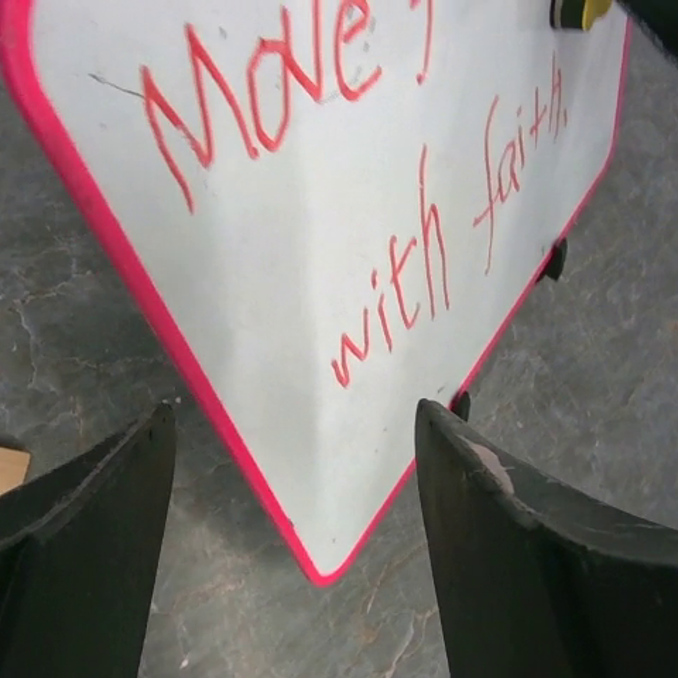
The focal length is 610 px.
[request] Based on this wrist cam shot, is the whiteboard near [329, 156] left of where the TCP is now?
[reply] Nope
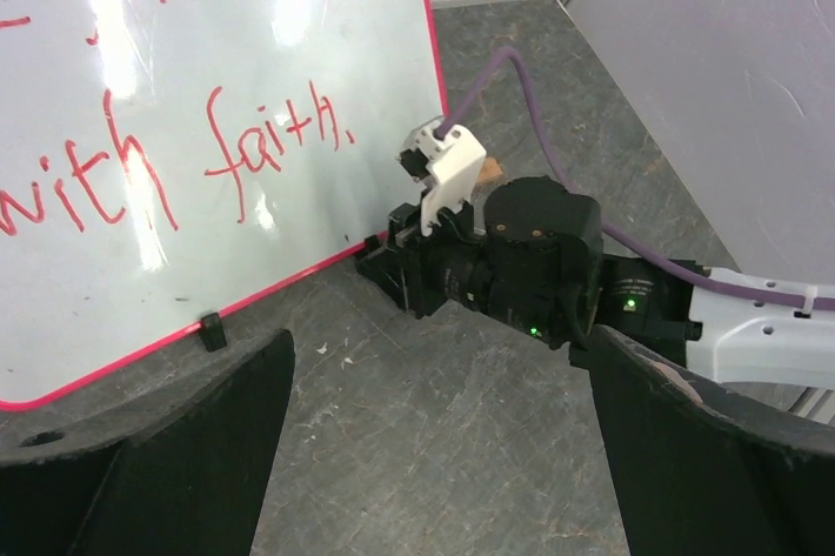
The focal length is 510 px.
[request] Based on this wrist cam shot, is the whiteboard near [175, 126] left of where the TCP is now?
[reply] Yep
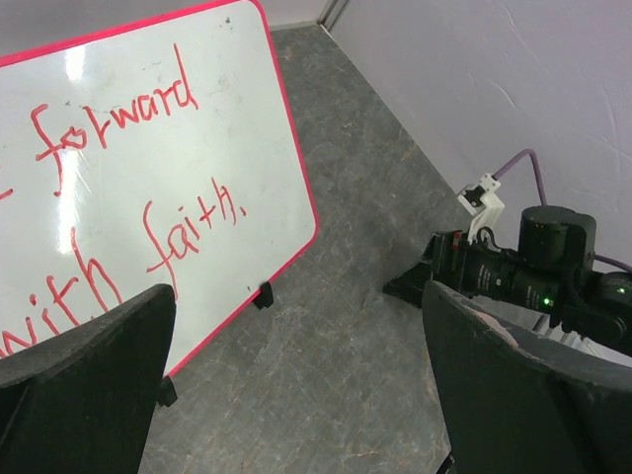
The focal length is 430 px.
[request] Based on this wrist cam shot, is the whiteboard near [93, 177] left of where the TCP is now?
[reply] Yep
